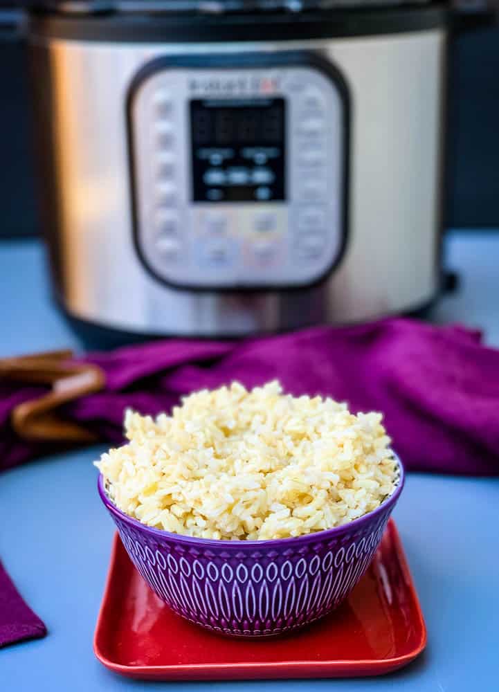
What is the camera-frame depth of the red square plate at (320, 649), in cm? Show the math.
Edges: (95, 627), (421, 608)
Actual size across the view ≈ 16.4 cm
Apparent size = √((421 - 95)² + (627 - 608)²) = 327 px
Focal length ≈ 940 px
Depth = focal length · actual size / apparent size = 940 · 16.4 / 327 = 47.1 cm
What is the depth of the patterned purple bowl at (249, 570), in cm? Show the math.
Edges: (99, 498), (403, 473)
Actual size across the view ≈ 14.5 cm
Apparent size = √((403 - 99)² + (498 - 473)²) = 305 px
Depth = focal length · actual size / apparent size = 940 · 14.5 / 305 = 44.7 cm
